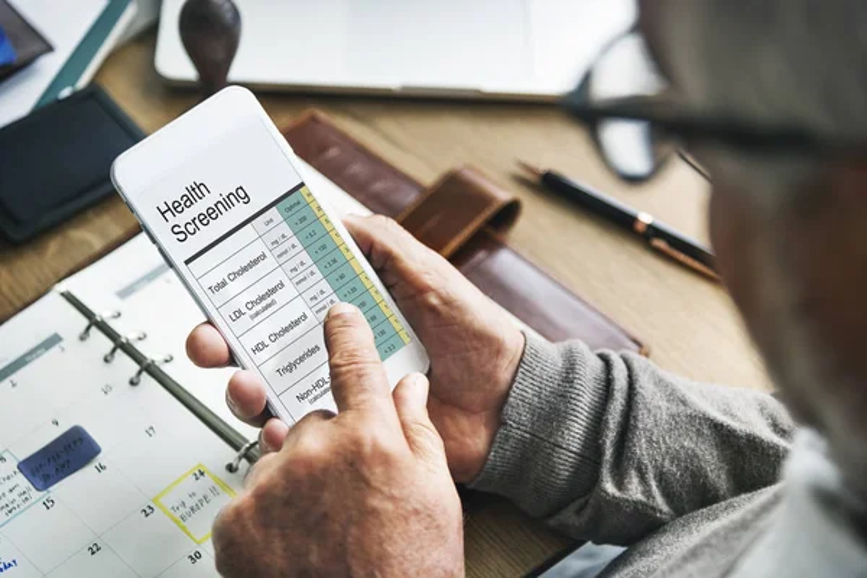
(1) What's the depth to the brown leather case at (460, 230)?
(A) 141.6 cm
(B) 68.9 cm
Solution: (B) 68.9 cm
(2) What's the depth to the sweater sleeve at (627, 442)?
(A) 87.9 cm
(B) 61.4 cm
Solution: (B) 61.4 cm
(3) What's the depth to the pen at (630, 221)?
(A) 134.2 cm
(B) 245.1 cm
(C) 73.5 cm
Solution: (C) 73.5 cm
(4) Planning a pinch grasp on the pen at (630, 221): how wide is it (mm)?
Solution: 11 mm
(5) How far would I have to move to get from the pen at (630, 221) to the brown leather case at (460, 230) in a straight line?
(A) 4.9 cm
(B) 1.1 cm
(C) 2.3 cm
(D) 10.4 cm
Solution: (D) 10.4 cm
